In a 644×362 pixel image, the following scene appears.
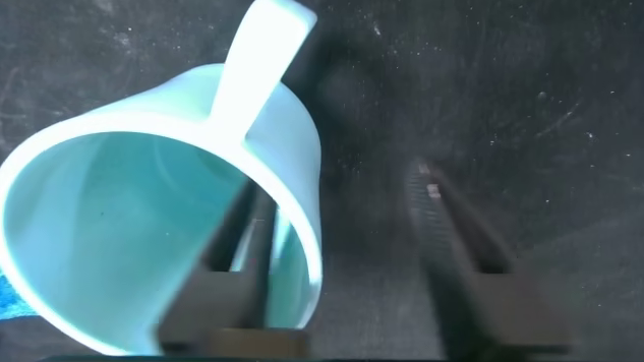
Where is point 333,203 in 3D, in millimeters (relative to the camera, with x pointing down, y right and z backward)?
(12, 6, -179)

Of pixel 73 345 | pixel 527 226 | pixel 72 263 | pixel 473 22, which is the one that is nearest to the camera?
pixel 72 263

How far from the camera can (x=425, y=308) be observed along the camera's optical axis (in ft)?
0.710

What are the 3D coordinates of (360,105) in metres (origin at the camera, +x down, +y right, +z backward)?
(-0.035, 0.018, -0.153)

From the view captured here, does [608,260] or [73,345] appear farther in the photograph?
[73,345]

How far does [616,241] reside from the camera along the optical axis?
0.186 meters

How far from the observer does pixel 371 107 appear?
15.3cm

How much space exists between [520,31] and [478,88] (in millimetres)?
27

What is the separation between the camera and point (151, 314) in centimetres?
11.8

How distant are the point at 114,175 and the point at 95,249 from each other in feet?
0.098

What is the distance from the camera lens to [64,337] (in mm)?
237

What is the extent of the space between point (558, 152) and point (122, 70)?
0.686ft

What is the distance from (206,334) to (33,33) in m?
0.152

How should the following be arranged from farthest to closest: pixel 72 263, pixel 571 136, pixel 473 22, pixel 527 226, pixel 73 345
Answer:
pixel 73 345
pixel 527 226
pixel 571 136
pixel 473 22
pixel 72 263

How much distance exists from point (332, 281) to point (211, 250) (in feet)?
0.396

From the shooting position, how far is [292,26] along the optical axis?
77 mm

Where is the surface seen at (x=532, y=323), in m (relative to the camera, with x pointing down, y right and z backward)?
(0.034, 0.051, -0.078)

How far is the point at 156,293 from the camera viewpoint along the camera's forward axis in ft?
0.411

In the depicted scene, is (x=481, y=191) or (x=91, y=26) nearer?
(x=91, y=26)

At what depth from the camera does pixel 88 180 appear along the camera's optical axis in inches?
4.56

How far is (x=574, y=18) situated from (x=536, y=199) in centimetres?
8.7

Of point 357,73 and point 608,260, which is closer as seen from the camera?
point 357,73

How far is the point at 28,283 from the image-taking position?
9.4 cm
